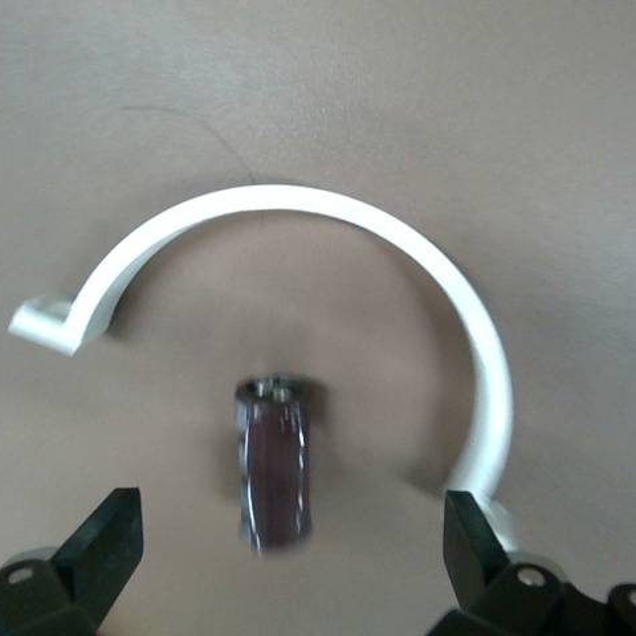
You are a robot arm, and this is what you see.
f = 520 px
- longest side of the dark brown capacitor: 6.5 cm
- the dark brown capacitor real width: 2.5 cm
